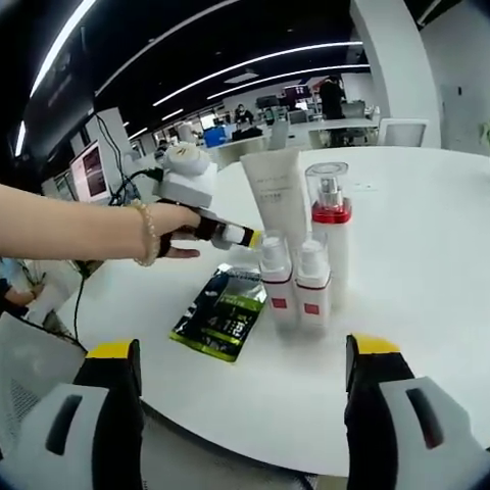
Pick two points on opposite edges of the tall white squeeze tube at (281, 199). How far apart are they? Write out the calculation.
Real size ~ 4.9 cm
Endpoints: (257, 203), (303, 197)
Apparent size = sqrt((303 - 257)**2 + (203 - 197)**2) = 46 px
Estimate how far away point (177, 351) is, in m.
0.26
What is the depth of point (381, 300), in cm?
22.8
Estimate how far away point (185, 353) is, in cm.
25.1
